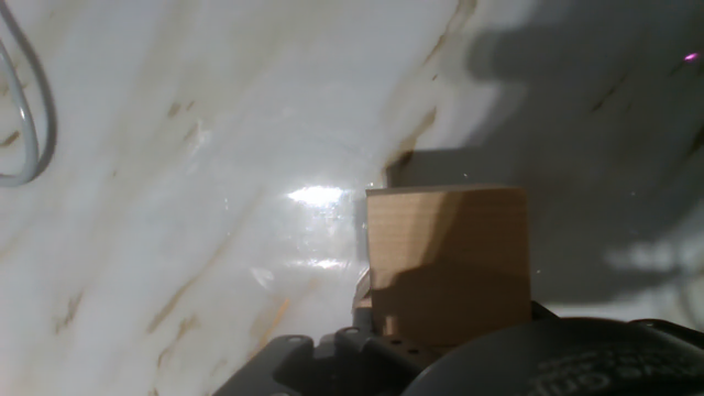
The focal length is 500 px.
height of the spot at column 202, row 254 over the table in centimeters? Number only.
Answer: 0.0
